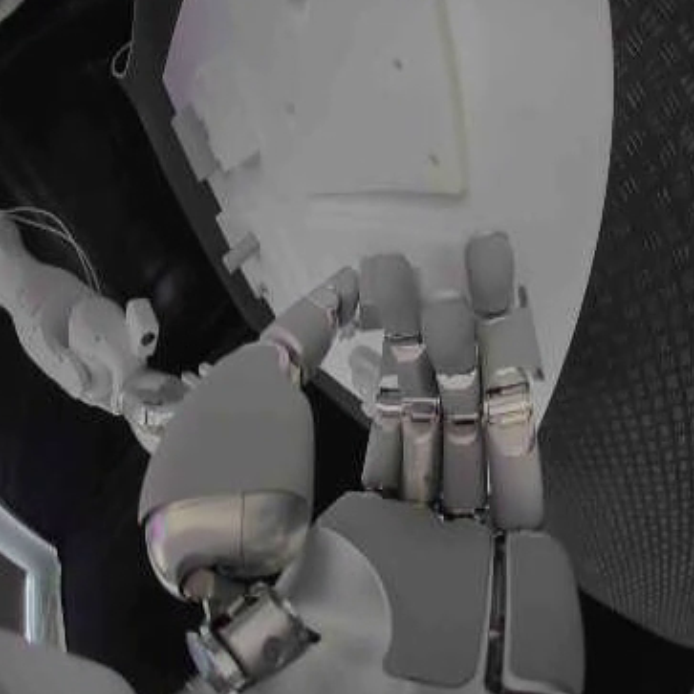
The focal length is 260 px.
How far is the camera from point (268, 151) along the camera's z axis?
0.527 ft

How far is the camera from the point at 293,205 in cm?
18.2

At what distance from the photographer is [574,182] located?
2.29 inches

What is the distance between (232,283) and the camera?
1.939ft

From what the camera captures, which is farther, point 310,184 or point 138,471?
point 138,471

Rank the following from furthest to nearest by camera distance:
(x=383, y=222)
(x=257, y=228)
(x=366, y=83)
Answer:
1. (x=257, y=228)
2. (x=383, y=222)
3. (x=366, y=83)

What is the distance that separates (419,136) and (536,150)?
0.042 metres

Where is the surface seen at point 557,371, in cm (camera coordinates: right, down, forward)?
(10.2, 1.0, 10.3)

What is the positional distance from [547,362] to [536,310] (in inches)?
0.98

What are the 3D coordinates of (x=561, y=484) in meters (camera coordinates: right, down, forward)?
(0.160, 0.084, 0.147)

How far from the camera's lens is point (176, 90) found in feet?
0.650

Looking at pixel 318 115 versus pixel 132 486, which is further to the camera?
pixel 132 486

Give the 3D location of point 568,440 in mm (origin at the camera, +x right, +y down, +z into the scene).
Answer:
(136, 47, 122)

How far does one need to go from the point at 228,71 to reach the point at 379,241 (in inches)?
5.68

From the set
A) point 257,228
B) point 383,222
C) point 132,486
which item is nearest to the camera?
point 383,222

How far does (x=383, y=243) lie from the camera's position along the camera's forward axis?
0.132 metres

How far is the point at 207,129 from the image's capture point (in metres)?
0.185

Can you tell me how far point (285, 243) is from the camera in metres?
0.224

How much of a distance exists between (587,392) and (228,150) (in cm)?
27.0

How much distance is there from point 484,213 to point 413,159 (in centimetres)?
3.3

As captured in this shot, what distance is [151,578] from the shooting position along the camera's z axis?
68.6 centimetres

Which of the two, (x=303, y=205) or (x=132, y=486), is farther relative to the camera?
(x=132, y=486)
